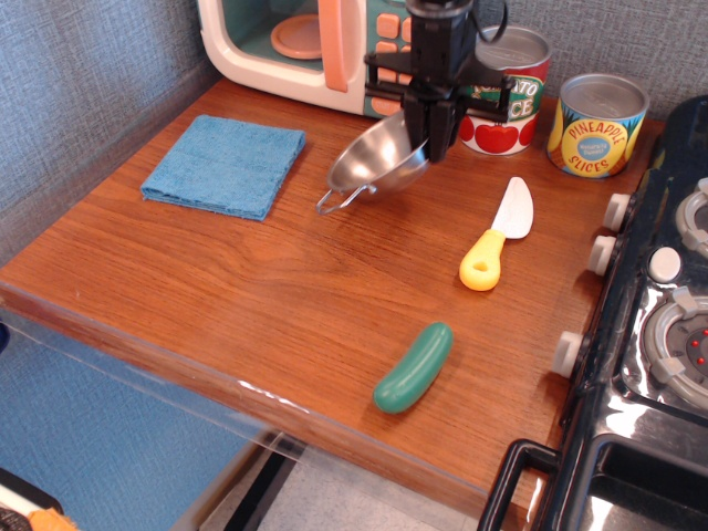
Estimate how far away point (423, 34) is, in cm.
41.5
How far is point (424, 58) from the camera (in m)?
0.425
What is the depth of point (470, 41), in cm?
44.0
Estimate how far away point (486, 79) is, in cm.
42.5
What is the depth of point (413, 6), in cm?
40.3
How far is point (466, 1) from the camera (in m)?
0.403
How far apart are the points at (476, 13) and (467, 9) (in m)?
0.039
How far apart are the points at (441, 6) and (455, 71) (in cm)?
4.5
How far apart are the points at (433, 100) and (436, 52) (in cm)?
3.9
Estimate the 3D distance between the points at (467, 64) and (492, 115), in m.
0.037
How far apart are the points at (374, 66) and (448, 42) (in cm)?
6.4
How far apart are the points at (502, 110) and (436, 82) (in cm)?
4.6
